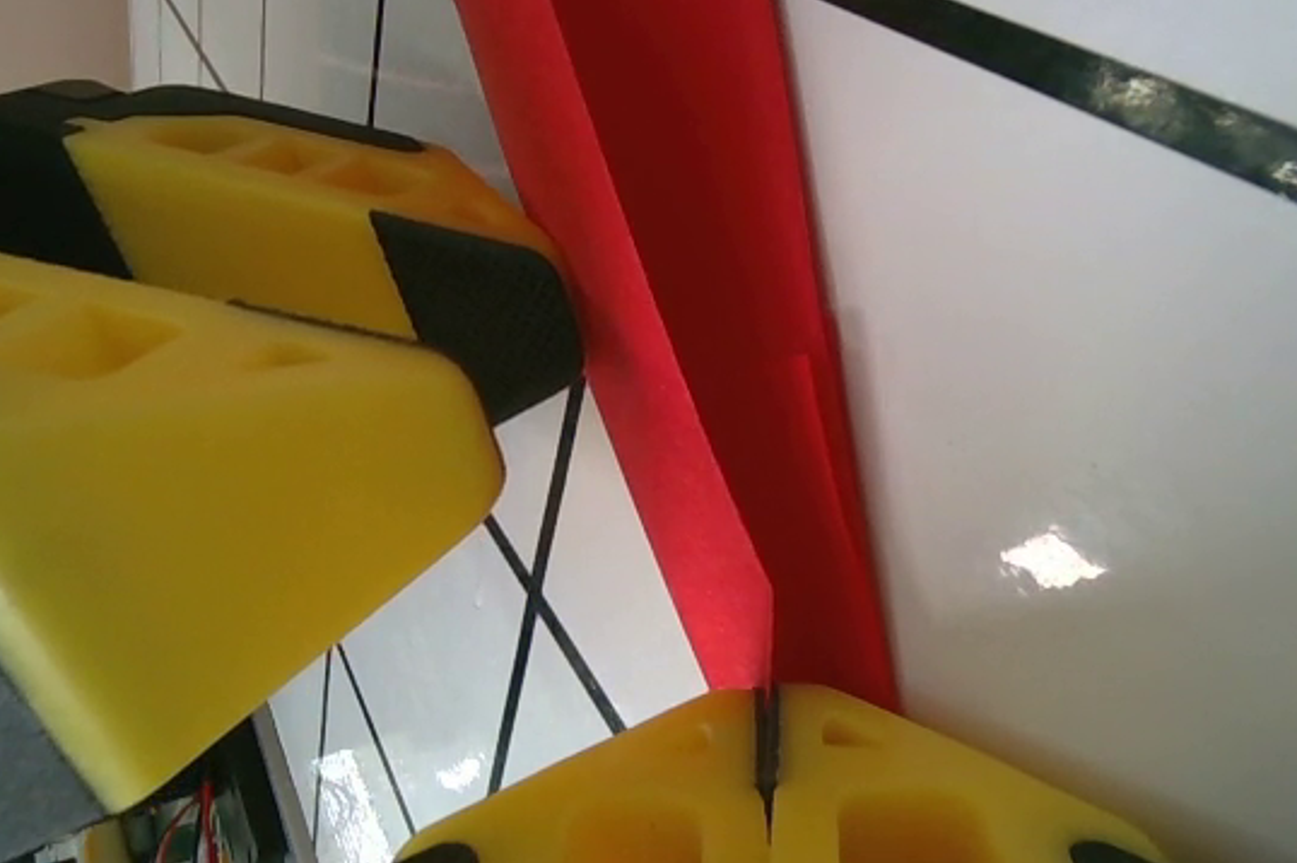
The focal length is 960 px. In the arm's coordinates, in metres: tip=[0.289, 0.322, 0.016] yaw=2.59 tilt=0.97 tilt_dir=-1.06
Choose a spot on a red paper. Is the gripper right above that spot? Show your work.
Red paper: at (678, 237)
Going straight down, the gripper lands at: (828, 722)
Offset right in the picture ≈ -0.005 m
Offset up in the picture ≈ 0.048 m
Picture right, in the arm's axes = (cos(yaw), sin(yaw)) = (cos(2.59), sin(2.59)) = (-0.852, 0.524)
Picture up, in the arm's axes = (-sin(yaw), cos(yaw)) = (-0.524, -0.852)
Move = offset right × picture right + offset up × picture up = -0.005 × (-0.852, 0.524) + 0.048 × (-0.524, -0.852) = (-0.021, -0.044) m
Target = tip + move = (0.289, 0.322) + (-0.021, -0.044) = (0.268, 0.278) m
Length of the move = √((-0.021)² + (-0.044)²) = 0.049 m
Lined up (within 0.02 m)? 0.049 ≥ 0.02, so no
